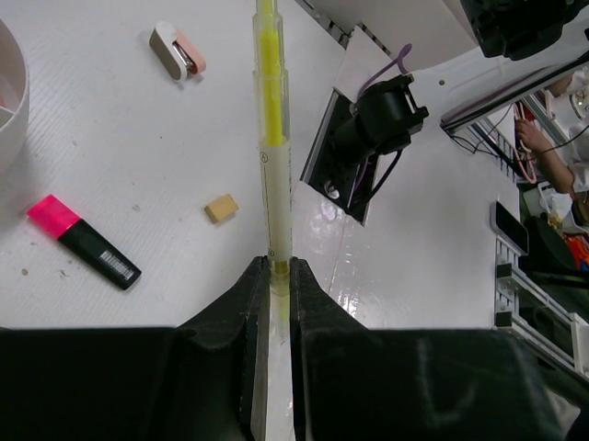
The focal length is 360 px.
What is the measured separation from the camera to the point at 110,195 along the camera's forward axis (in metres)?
0.353

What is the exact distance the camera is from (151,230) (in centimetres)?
36.7

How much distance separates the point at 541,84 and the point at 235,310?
750 mm

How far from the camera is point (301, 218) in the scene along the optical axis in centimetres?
48.6

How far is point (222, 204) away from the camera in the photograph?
1.347ft

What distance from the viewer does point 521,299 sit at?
30.84 inches

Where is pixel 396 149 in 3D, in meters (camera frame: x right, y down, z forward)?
(0.133, -0.103, 0.484)

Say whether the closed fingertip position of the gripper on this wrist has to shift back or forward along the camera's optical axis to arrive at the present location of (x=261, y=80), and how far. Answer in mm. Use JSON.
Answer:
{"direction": "back", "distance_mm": 59}

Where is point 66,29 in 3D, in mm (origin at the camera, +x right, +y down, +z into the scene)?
(-239, -203, 370)

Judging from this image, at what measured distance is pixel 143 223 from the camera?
36.4 cm

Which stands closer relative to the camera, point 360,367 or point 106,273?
point 360,367

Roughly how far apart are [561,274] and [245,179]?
146.5 centimetres

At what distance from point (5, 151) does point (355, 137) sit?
395mm

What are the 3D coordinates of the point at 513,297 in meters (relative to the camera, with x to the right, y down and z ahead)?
(0.467, 0.154, 0.769)

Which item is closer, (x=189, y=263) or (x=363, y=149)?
(x=189, y=263)

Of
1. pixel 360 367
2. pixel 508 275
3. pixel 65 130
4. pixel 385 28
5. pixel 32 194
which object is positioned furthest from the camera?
pixel 508 275

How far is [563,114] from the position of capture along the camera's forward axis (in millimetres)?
1231

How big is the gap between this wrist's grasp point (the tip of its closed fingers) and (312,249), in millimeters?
335

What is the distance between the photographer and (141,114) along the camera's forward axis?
1.290ft

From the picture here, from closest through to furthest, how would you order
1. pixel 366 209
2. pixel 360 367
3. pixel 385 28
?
1. pixel 360 367
2. pixel 366 209
3. pixel 385 28

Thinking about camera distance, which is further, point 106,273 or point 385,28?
point 385,28

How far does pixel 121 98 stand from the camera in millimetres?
384

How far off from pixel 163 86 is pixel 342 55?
0.364 meters

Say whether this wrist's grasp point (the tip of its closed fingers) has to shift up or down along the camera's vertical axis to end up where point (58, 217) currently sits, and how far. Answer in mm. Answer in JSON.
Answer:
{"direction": "up", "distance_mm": 23}

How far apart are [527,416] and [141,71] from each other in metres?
0.467

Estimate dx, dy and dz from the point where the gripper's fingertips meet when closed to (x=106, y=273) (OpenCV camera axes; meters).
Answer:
(-0.167, 0.027, 0.175)

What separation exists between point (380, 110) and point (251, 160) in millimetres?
175
